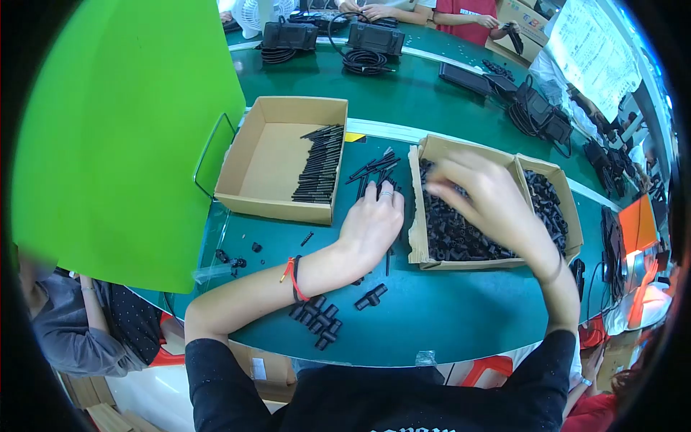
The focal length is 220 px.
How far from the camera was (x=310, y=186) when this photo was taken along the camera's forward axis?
1.160 feet

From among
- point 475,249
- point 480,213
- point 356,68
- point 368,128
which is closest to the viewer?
point 480,213

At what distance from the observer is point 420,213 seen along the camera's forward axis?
29.6 centimetres

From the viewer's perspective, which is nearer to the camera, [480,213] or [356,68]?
[480,213]

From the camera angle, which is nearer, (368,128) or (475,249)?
(475,249)

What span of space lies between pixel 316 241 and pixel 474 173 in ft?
0.773

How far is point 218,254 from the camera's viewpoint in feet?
0.975

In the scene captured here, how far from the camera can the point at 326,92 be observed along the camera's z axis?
617 mm

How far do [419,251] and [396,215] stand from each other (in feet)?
0.188

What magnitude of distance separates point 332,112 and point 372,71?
0.213 metres

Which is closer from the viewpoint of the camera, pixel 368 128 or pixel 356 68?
pixel 368 128

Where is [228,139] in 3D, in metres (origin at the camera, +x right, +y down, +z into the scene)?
(-0.234, -0.138, 0.363)

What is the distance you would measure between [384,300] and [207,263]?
287 mm

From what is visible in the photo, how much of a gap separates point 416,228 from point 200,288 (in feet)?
1.139

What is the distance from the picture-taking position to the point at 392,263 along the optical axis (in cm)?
32.0

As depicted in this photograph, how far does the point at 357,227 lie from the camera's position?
0.856 feet

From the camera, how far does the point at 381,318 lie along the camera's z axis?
0.291 meters

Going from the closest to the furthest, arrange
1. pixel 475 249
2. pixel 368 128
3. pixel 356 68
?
pixel 475 249 → pixel 368 128 → pixel 356 68

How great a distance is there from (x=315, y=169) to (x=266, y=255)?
162 millimetres

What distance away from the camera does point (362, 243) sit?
0.825 feet

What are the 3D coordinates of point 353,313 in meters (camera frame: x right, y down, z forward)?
(0.005, 0.146, 0.290)

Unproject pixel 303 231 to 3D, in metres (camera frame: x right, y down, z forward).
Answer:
(-0.070, 0.032, 0.332)

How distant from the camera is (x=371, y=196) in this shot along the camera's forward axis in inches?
11.79
